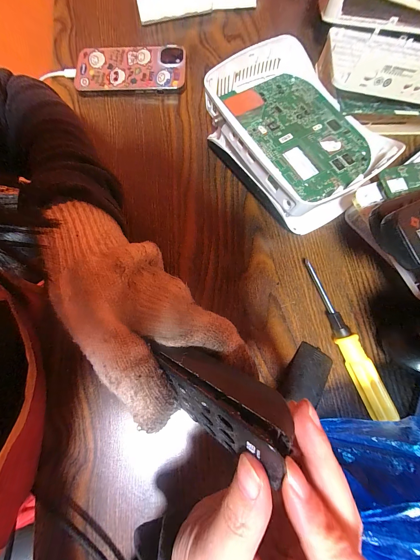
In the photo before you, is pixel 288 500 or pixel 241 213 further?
pixel 241 213

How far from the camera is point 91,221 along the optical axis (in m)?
0.138

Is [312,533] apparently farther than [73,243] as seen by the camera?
No

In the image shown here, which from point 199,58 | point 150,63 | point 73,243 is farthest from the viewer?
point 199,58

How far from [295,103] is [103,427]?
1.267ft

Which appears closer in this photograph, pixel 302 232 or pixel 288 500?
pixel 288 500

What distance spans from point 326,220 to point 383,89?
133 millimetres

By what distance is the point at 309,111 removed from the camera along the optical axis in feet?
0.804

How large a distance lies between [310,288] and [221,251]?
0.102 meters

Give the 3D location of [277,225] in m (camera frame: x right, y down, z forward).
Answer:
(0.074, -0.061, 0.253)

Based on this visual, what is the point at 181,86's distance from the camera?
28.9 cm

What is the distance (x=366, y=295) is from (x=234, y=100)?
24.5 cm

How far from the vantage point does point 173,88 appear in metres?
0.288

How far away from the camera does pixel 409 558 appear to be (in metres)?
0.122

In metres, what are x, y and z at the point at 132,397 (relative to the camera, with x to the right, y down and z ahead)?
(-0.037, 0.056, 0.101)

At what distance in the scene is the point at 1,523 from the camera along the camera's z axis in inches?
5.11

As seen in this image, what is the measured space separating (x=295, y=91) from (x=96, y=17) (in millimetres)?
467

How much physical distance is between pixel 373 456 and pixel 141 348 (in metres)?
0.189

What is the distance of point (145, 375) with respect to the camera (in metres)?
0.101

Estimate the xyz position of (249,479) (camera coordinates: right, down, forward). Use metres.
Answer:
(0.015, 0.078, 0.085)

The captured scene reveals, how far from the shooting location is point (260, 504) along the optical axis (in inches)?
3.29

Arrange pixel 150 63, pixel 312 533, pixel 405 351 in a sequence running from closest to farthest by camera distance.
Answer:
pixel 312 533, pixel 405 351, pixel 150 63

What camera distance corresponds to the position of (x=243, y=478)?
86 mm
